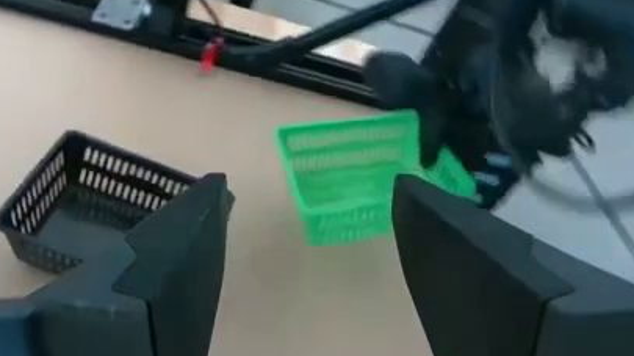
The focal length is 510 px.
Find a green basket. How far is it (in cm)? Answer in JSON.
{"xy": [346, 157], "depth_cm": 45.3}
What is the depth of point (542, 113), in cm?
40.5
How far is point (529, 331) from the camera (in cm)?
6.0
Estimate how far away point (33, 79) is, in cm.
54.9
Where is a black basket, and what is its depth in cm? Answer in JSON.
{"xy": [93, 188], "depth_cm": 45.8}
